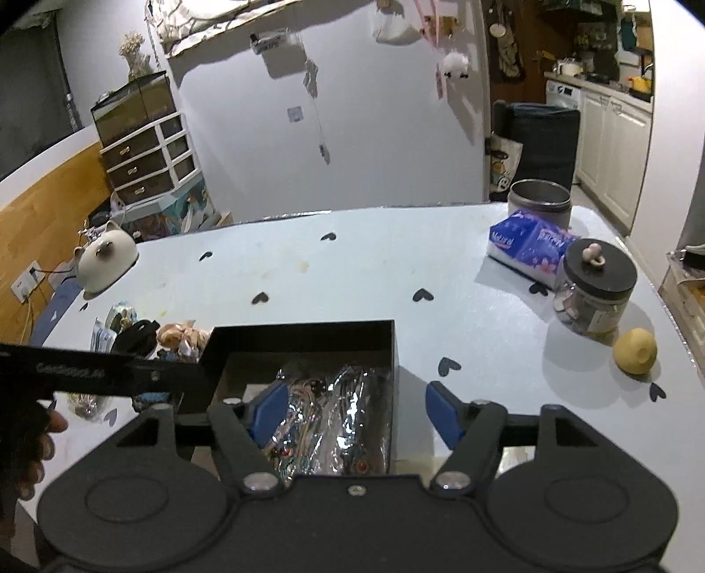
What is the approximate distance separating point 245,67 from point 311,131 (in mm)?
366

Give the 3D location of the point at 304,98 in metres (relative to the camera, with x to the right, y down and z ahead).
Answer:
(-0.198, -0.738, 0.982)

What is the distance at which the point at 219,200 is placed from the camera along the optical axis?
130.2cm

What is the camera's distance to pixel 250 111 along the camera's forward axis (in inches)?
40.41

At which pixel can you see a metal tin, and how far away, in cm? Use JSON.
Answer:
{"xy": [540, 199], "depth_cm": 46.6}

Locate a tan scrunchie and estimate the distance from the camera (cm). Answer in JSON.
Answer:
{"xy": [181, 335], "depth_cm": 39.8}

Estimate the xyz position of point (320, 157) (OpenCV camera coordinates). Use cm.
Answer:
(-15.0, -55.9, 113.8)

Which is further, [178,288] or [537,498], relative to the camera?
[178,288]

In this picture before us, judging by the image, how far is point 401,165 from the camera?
1.12 meters

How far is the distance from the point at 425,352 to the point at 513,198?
1.017 ft

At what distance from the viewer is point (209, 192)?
1.28 m

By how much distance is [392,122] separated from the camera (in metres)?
1.01

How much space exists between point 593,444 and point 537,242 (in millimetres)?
380

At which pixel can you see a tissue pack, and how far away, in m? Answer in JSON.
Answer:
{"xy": [533, 247], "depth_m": 0.383}

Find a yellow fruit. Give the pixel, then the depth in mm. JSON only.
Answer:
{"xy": [635, 353], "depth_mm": 256}

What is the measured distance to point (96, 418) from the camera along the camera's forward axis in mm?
341

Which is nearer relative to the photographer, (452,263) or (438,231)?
(452,263)

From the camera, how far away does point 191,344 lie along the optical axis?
371mm

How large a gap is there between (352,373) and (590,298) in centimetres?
26.9

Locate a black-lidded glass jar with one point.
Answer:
[595, 287]

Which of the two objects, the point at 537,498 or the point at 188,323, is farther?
the point at 188,323

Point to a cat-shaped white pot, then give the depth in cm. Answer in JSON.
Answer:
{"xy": [104, 260], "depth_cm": 57.6}

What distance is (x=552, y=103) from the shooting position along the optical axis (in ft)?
6.74
